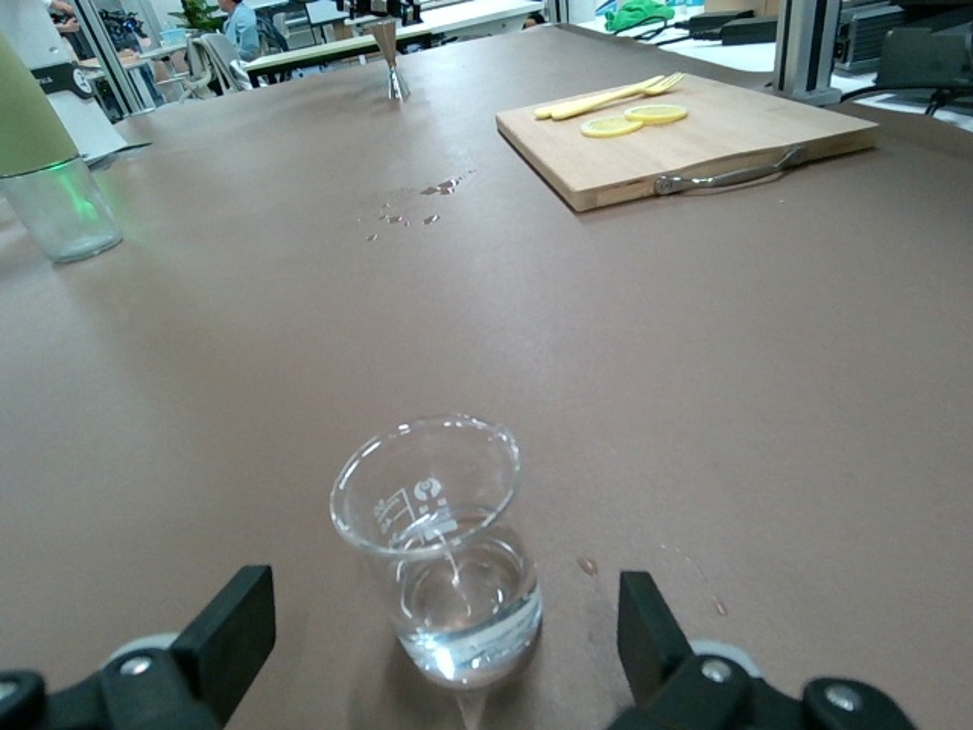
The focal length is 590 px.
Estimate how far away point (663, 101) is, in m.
0.600
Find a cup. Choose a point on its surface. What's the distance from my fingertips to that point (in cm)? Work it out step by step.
Where the fingertips would meet: at (451, 581), depth ≈ 16.4 cm
Cup: at (420, 501), depth ≈ 20.1 cm
Ahead = object depth - fingertip depth = 20.1 - 16.4 = 3.7 cm
Right of the fingertips ≈ -1.3 cm
Down from the fingertips ≈ -1.4 cm
Total distance = √(ahead² + right² + down²) = √(3.7² + (-1.3)² + (-1.4)²) = 4.2 cm
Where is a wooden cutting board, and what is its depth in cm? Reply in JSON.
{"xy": [738, 128], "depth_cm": 48.2}
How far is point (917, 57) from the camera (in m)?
0.513
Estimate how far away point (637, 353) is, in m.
0.273
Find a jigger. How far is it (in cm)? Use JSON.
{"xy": [383, 31], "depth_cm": 97.7}
